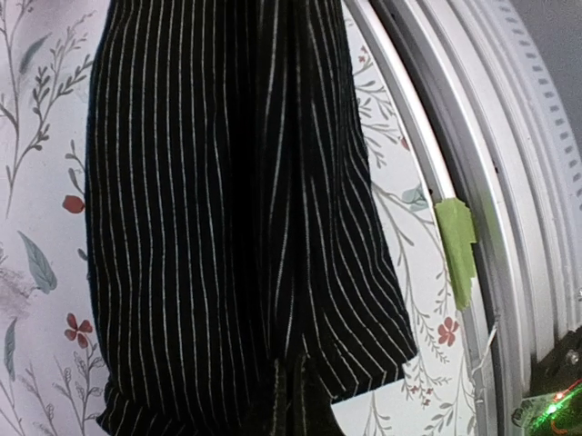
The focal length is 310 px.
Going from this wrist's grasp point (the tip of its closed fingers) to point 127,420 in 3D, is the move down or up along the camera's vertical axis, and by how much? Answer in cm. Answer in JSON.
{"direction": "down", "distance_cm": 3.9}

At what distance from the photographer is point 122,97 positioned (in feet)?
0.37

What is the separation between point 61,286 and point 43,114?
0.08 m

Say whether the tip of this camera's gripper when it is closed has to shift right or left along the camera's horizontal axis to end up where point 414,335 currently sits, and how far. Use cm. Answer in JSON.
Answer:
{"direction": "right", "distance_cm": 5.9}

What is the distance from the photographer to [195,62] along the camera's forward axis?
0.12m

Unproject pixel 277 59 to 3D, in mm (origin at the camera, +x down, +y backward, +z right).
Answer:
(-58, -107, -4)

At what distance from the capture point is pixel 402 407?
0.415 feet

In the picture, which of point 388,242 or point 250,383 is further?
point 388,242

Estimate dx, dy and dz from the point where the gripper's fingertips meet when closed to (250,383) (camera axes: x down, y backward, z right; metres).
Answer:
(0.015, -0.016, -0.015)

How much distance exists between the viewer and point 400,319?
0.414 ft

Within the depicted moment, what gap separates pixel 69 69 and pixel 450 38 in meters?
0.21

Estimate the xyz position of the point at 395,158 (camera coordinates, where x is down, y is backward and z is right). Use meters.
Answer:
(-0.026, -0.136, 0.049)

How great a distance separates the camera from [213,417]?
0.11 meters

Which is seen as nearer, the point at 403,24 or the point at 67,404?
the point at 67,404

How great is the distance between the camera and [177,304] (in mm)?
111

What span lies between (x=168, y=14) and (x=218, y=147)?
7.4 centimetres

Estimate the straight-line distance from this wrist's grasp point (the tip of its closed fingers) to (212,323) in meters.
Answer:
0.04

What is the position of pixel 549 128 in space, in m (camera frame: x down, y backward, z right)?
(-0.061, -0.161, 0.186)

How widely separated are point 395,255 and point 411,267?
0.035 feet

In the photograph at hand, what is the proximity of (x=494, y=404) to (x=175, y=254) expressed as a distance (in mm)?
227

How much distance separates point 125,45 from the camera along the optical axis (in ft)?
0.38

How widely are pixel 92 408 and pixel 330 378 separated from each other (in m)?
0.11

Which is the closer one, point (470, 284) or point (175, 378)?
point (175, 378)

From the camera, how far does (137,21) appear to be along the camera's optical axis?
4.56 inches

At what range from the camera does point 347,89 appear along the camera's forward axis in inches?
5.01
